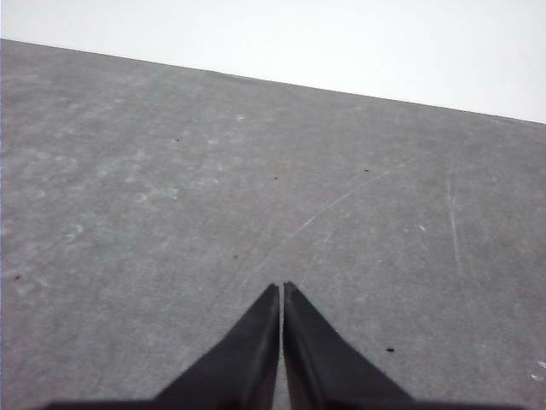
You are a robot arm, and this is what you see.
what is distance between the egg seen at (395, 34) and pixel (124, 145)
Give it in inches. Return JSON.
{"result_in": null}
